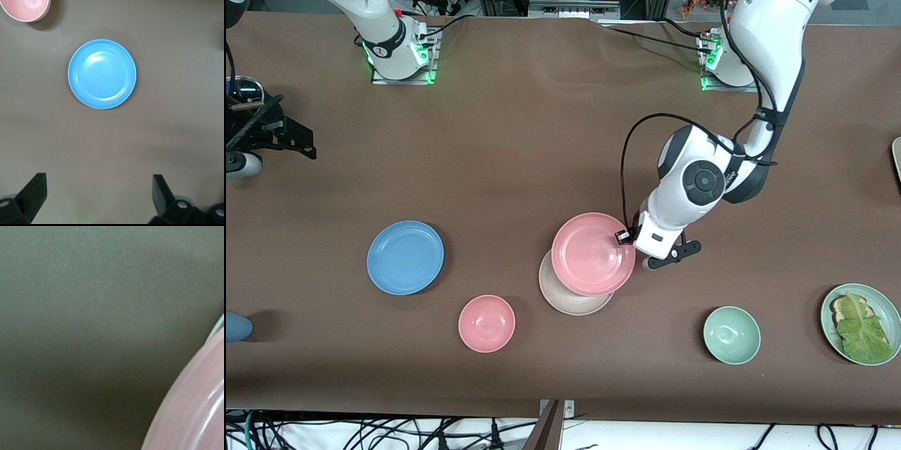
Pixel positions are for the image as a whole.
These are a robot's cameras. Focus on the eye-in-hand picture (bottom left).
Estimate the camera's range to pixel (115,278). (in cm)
about 25.6 cm

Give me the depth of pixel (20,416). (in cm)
about 26.3 cm

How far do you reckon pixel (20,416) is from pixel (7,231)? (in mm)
about 107 mm

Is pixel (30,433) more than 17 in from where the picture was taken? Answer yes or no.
no

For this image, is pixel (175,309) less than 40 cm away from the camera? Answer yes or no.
yes

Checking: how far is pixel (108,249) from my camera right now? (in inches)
about 10.0 in

